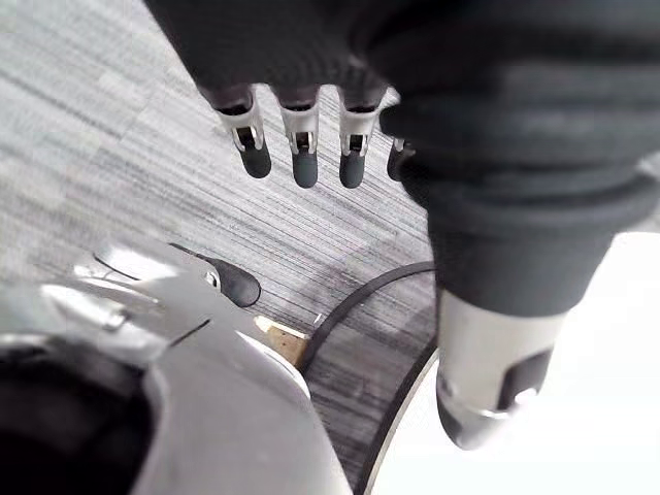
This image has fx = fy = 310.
<question>What's the z-distance of the point at (102, 307) from the camera?
A) 1.397 m B) 0.671 m C) 0.155 m D) 0.322 m</question>
<answer>C</answer>
<question>From the camera's viewpoint, is the point at (594, 378) closer in than the point at (500, 431)?
A) No B) Yes</question>
<answer>A</answer>
<question>From this vantage point, how far off is the point at (570, 285)?
A) 0.183 m B) 0.106 m C) 0.062 m</question>
<answer>C</answer>
